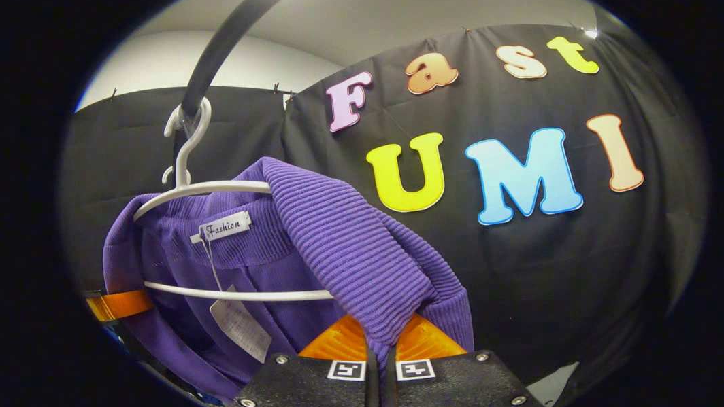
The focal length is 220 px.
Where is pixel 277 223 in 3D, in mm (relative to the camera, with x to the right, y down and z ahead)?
(-54, 15, 131)

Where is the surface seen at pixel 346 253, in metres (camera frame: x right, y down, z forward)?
(-0.007, 0.026, 0.095)

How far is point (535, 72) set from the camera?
0.521 meters

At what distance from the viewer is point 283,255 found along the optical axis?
136 mm

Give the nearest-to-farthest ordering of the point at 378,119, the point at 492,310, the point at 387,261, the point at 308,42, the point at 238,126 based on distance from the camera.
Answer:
the point at 387,261 → the point at 492,310 → the point at 378,119 → the point at 238,126 → the point at 308,42

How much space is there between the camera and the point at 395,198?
89.1cm

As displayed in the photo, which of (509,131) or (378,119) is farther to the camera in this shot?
(378,119)

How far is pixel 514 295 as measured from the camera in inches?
21.87

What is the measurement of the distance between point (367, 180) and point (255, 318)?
0.867 m

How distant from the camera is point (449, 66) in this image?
2.451 feet

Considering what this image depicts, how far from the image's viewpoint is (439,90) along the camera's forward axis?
2.601 feet

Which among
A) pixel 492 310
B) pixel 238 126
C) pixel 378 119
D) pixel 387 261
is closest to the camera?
pixel 387 261

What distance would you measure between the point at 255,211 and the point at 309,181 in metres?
0.051

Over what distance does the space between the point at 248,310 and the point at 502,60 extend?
3.782 feet

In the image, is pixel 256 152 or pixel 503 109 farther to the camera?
pixel 256 152

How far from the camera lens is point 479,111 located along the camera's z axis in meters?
0.692

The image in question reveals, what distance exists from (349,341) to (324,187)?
0.088 m

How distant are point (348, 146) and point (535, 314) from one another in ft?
3.804

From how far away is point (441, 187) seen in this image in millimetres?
780

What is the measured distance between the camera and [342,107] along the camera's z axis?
1.067 meters

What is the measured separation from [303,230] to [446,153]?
0.796 meters

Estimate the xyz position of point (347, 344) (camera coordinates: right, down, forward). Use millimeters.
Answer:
(-8, 74, 81)

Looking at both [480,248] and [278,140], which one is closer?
[480,248]
